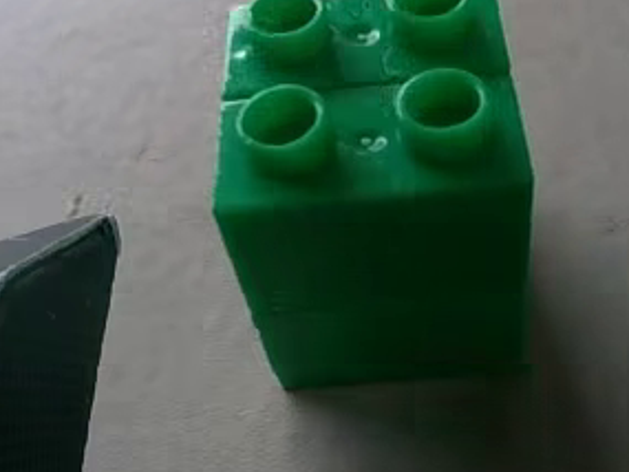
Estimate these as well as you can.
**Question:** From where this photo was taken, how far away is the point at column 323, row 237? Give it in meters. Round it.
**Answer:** 0.09m.

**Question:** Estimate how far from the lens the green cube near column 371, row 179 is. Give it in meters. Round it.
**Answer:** 0.09m.

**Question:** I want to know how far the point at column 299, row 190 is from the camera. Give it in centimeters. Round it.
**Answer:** 9cm.

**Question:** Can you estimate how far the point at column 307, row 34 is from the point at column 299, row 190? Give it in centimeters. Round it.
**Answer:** 2cm.

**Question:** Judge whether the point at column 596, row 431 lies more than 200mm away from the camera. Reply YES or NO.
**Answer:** NO.

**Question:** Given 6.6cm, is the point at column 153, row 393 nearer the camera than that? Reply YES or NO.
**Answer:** NO.

